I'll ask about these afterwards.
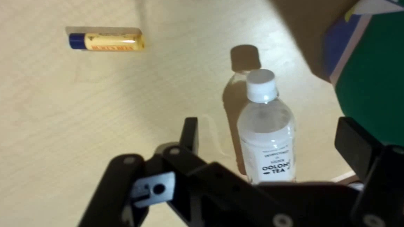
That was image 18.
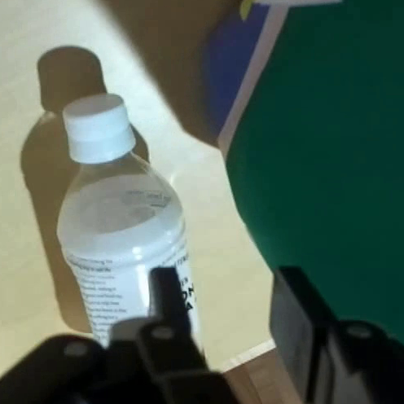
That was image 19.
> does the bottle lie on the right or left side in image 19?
left
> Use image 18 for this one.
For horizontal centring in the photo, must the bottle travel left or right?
left
